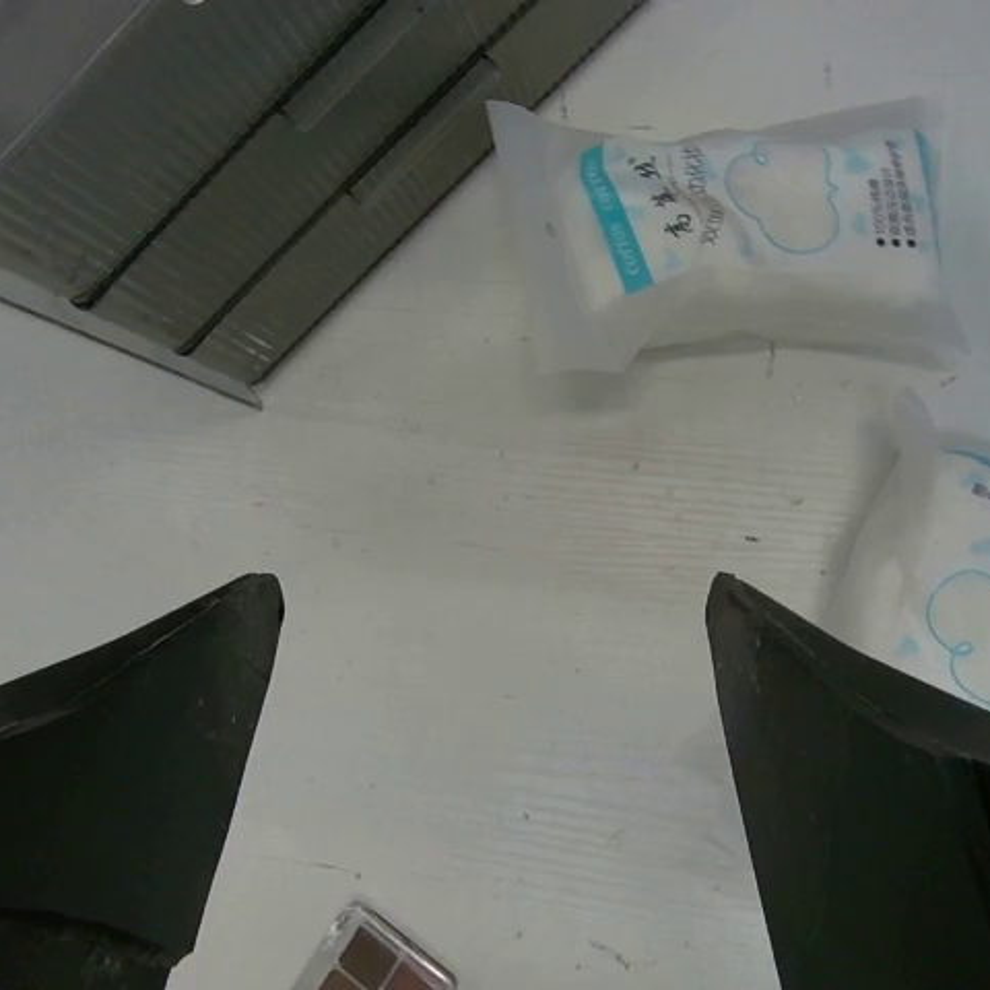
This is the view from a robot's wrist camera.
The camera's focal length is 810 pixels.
Q: What distance is the white packet seen at 788,236 from the robot's fingertips?
Options: 0.122 metres | 0.184 metres
A: 0.184 metres
